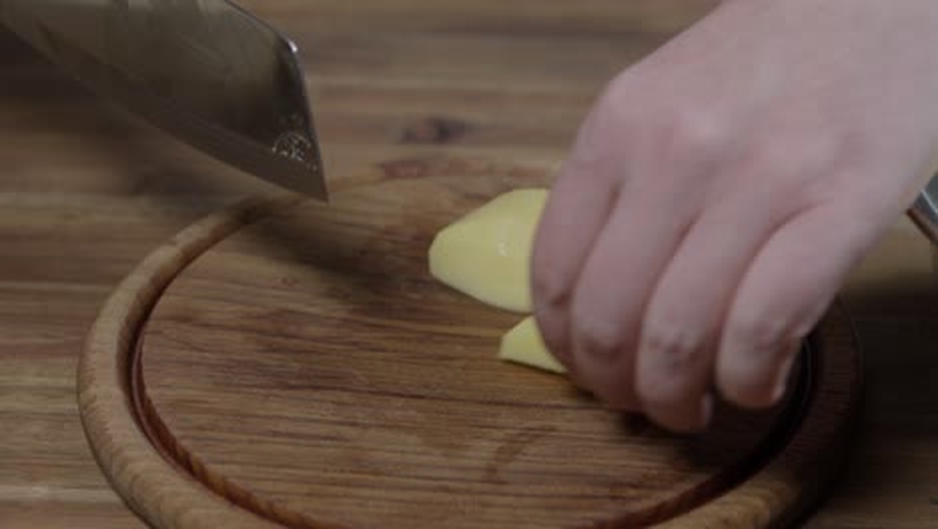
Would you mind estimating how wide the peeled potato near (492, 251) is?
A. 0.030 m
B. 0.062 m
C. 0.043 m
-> C. 0.043 m
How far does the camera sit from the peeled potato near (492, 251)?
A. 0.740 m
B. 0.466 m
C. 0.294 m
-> A. 0.740 m
